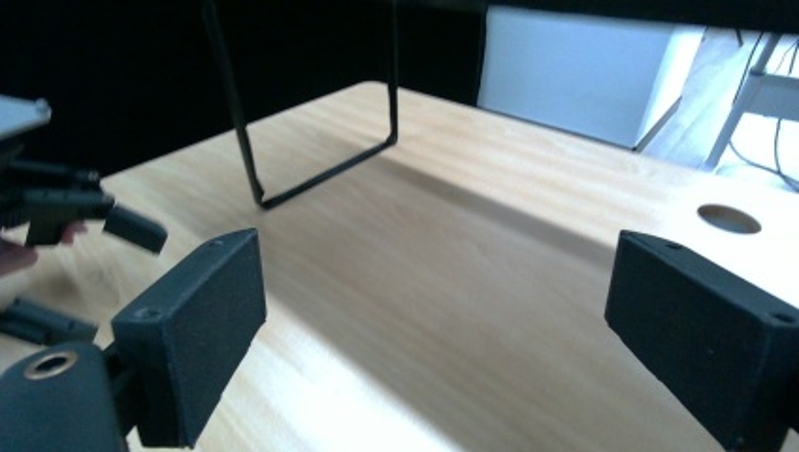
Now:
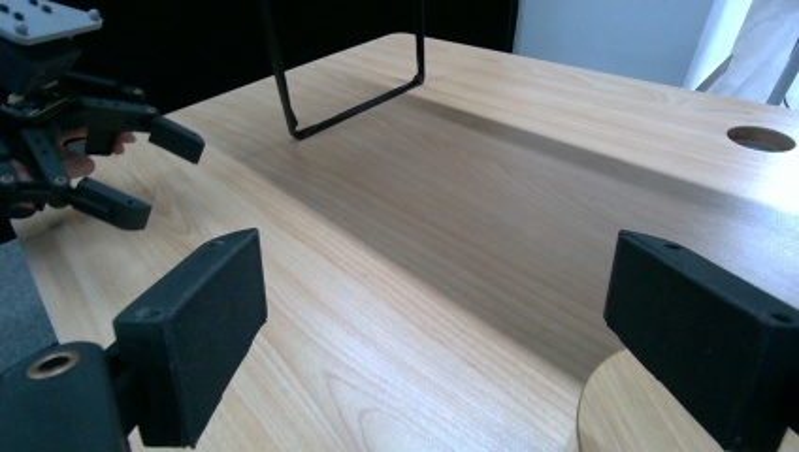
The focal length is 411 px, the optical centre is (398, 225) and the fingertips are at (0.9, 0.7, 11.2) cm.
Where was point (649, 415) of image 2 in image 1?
out of view
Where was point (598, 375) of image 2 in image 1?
out of view
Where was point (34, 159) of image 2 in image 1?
out of view
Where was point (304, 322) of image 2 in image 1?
out of view
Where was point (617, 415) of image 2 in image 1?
out of view
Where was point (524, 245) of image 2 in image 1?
[508, 350]
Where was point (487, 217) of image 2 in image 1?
[467, 313]
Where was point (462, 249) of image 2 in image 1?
[442, 354]
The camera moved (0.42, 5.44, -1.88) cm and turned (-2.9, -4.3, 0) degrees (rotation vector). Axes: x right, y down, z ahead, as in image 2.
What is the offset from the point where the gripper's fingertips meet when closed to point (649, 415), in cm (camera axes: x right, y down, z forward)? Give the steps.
Same point in image 1: out of view, so can't triangulate
Depth by eye ≈ 11.3 cm
Right of the camera = (x - centre x) · depth / focal length = (649 - 398) · 11.3 / 411 = 6.9 cm
Down from the camera = (y - centre y) · depth / focal length = (415 - 225) · 11.3 / 411 = 5.2 cm
Offset = (right, down, depth) - fingertips = (6.9, 5.2, 11.3) - (0.9, 0.7, 11.2) = (6.0, 4.5, 0.1) cm
Would closing now pinch that exact spot? no
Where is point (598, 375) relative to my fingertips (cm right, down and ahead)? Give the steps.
Same point in image 1: out of view, so can't triangulate
Depth by eye ≈ 12.2 cm
Right of the camera = (x - centre x) · depth / focal length = (598 - 398) · 12.2 / 411 = 5.9 cm
Down from the camera = (y - centre y) · depth / focal length = (375 - 225) · 12.2 / 411 = 4.5 cm
Offset = (right, down, depth) - fingertips = (5.9, 4.5, 12.2) - (0.9, 0.7, 11.2) = (5.0, 3.8, 1.0) cm
Would closing now pinch that exact spot? no
